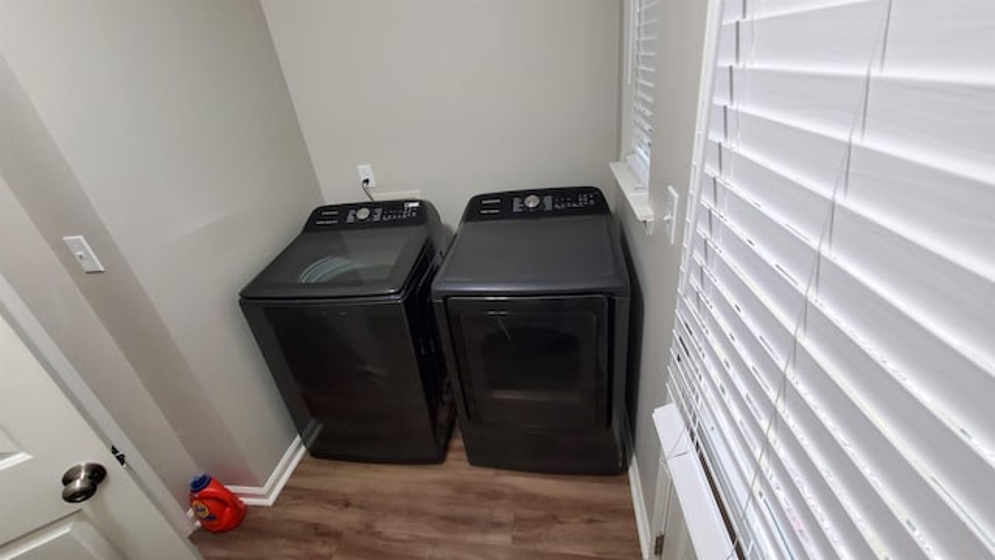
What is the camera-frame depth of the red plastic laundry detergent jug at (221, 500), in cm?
158.8
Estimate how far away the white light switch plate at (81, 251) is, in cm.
115.8
